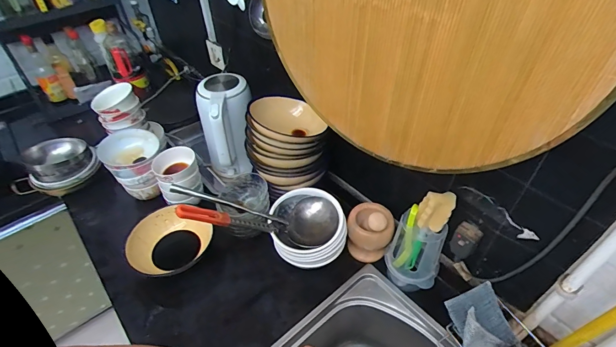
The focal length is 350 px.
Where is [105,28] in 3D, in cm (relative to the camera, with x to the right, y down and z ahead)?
(-66.7, -47.8, 114.1)

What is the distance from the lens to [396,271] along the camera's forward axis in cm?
74.6

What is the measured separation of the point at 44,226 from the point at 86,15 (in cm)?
69.0

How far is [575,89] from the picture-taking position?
35.6 centimetres

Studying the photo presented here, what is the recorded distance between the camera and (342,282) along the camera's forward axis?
30.39 inches

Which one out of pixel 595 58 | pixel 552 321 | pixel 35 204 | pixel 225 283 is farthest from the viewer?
pixel 35 204

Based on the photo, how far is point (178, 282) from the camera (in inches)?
31.61

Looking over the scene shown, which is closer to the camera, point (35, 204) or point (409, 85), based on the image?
point (409, 85)

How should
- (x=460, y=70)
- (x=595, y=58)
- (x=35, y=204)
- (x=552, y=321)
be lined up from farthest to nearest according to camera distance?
(x=35, y=204) → (x=552, y=321) → (x=460, y=70) → (x=595, y=58)

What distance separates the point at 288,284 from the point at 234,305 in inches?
4.90

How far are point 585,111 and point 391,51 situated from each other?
0.732 feet

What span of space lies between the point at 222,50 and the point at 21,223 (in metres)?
0.779

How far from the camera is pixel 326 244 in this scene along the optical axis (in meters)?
0.723

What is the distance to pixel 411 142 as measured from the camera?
1.722 feet

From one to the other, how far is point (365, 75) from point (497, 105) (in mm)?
176

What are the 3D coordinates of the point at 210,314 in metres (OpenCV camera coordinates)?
(-0.210, 0.305, 0.748)

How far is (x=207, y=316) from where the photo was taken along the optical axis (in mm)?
746

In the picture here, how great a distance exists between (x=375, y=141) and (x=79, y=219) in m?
0.889

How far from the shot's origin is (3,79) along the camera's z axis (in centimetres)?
117.7

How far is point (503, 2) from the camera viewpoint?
349 mm

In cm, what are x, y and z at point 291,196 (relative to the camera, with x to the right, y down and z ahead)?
(-3.9, 5.4, 81.0)

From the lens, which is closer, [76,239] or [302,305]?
[302,305]

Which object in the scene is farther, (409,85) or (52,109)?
(52,109)
